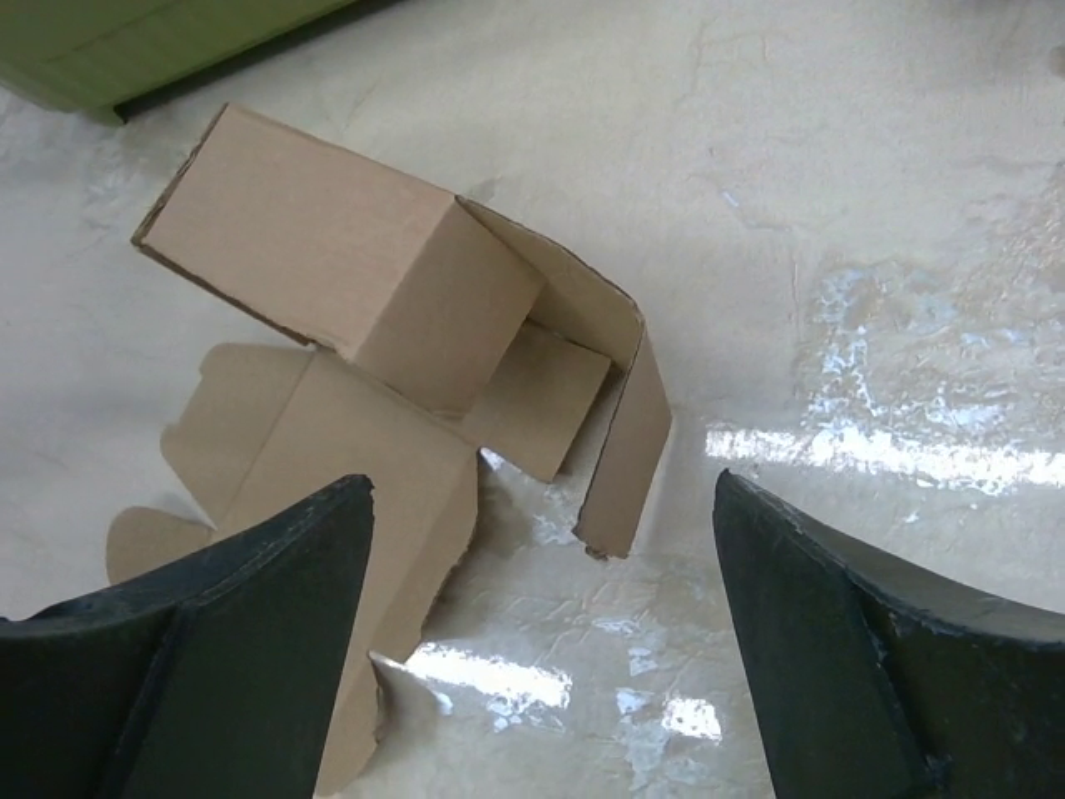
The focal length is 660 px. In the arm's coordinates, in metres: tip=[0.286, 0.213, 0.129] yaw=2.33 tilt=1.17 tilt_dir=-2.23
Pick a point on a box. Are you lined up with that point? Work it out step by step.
Box: pixel (468, 333)
Spot straight below the gripper: (626, 522)
Offset right in the picture ≈ -0.036 m
Offset up in the picture ≈ 0.055 m
Picture right, in the arm's axes = (cos(yaw), sin(yaw)) = (cos(2.33), sin(2.33)) = (-0.688, 0.725)
Picture up, in the arm's axes = (-sin(yaw), cos(yaw)) = (-0.725, -0.688)
Move = offset right * picture right + offset up * picture up = -0.036 * (-0.688, 0.725) + 0.055 * (-0.725, -0.688) = (-0.015, -0.064) m
New position = tip + move = (0.286, 0.213) + (-0.015, -0.064) = (0.271, 0.149) m
Length of the move = sqrt((-0.015)^2 + (-0.064)^2) = 0.066 m
Lined up (within 0.02 m)? 0.066 >= 0.02, so no
